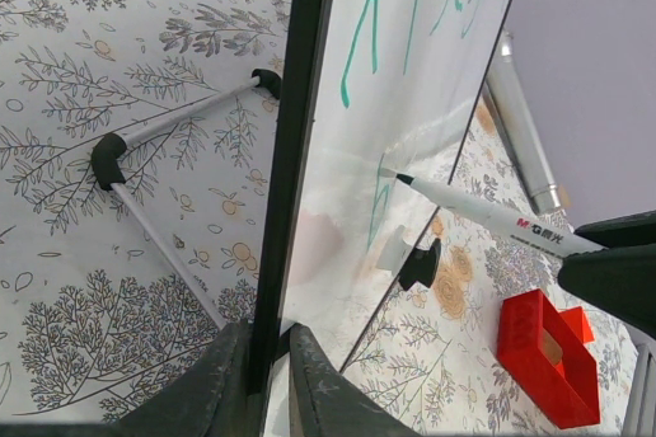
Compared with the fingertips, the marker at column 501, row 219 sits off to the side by 80 mm to the right.
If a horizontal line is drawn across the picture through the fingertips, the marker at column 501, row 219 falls above it.
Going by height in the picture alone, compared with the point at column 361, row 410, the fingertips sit higher.
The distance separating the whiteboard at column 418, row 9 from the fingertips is 95 mm.
